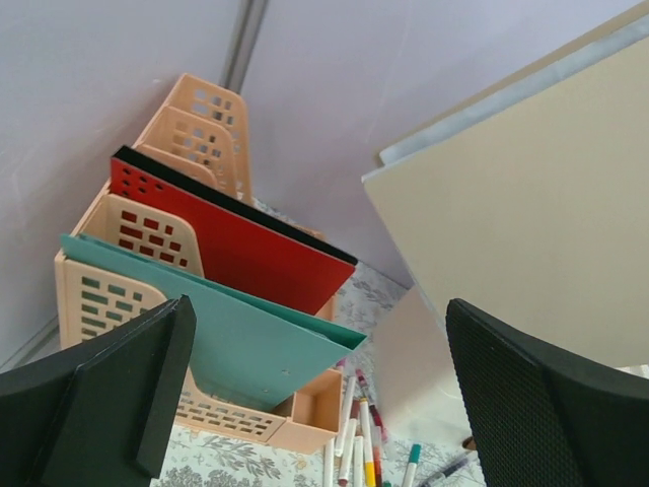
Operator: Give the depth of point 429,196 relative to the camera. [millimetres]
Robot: approx. 334 mm
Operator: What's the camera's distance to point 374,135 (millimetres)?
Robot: approx. 696 mm
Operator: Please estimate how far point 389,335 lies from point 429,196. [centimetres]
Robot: approx. 41.2 cm
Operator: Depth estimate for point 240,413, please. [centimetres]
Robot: approx. 50.9 cm
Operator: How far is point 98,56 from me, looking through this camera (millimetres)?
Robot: approx. 404 mm
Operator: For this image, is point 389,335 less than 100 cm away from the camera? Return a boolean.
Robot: true
